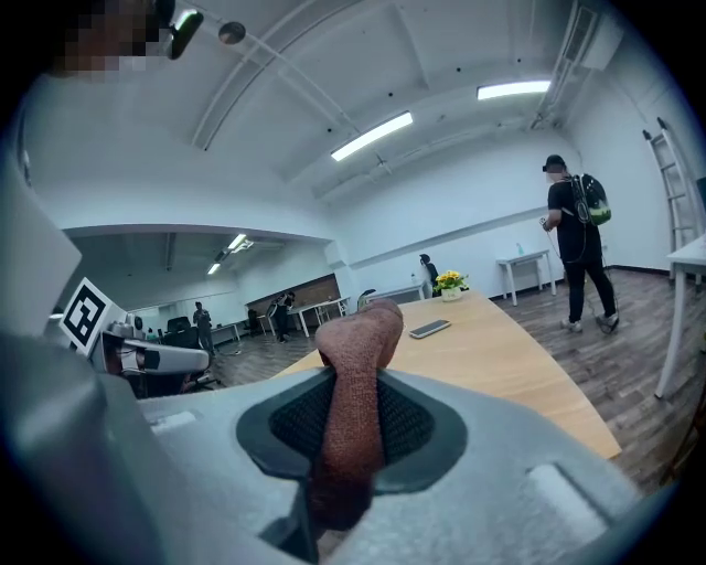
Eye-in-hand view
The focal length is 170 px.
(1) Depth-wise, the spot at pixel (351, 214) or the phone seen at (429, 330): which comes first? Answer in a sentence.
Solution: Between the spot at pixel (351, 214) and the phone seen at (429, 330), the one more in the foreground is the phone seen at (429, 330).
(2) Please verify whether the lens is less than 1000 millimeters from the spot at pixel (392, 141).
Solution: Nope.
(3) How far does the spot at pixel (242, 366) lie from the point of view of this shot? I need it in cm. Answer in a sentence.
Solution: In this image, the depth of the spot at pixel (242, 366) is roughly 268.1 centimeters.
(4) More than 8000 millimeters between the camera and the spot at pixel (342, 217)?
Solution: Nope.
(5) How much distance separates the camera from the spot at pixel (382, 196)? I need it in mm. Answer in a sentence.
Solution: The estimated depth of the spot at pixel (382, 196) from the camera is 3241 millimeters.
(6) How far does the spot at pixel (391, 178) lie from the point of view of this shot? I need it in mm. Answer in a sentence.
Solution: From where the picture was taken, the spot at pixel (391, 178) is about 3079 millimeters away.
